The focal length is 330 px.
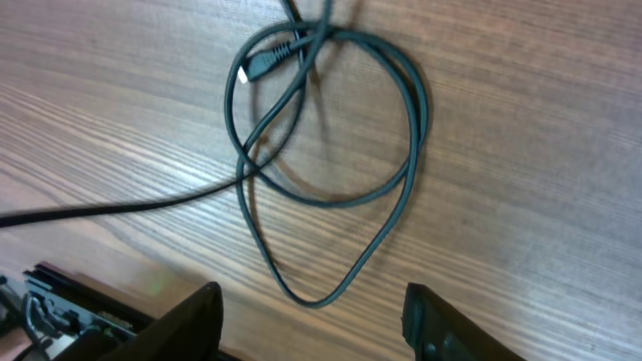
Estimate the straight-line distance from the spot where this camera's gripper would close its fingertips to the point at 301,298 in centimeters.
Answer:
21.1

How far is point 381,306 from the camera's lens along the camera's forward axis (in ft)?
0.880

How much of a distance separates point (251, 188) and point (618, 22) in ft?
0.795

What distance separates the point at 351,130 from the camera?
22.1 centimetres

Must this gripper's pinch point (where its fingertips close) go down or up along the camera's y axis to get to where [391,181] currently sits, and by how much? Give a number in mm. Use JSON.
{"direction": "up", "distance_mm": 34}

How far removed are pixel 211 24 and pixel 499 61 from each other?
0.184 meters

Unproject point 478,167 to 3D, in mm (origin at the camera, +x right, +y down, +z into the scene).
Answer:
(101, -7, 204)

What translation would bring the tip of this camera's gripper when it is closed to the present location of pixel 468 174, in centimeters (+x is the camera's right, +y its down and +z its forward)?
(9.7, -3.8, 11.2)

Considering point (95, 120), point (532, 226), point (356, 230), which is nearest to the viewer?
point (532, 226)

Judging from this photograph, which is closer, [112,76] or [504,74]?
[504,74]

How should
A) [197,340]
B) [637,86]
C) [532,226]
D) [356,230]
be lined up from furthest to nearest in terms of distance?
[356,230] → [532,226] → [637,86] → [197,340]

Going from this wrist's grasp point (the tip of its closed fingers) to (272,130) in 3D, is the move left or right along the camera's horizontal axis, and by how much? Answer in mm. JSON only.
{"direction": "left", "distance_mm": 33}

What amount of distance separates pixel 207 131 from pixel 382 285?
0.608 ft

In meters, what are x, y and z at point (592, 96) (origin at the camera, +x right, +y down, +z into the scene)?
(0.147, -0.044, 0.172)

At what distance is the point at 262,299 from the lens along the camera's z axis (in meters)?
0.309

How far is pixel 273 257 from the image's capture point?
285 millimetres

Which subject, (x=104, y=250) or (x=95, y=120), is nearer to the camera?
(x=95, y=120)

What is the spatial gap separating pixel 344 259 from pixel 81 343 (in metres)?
0.340

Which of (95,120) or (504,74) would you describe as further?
(95,120)

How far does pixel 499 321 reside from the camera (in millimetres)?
240

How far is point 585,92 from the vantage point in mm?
173

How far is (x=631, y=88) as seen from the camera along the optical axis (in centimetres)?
16.6

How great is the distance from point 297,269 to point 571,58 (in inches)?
9.24

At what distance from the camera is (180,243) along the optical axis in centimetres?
31.5

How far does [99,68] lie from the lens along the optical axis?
0.872 ft

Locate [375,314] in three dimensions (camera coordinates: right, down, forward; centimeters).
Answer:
(4.9, 11.4, 27.4)

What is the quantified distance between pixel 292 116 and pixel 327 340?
210 mm
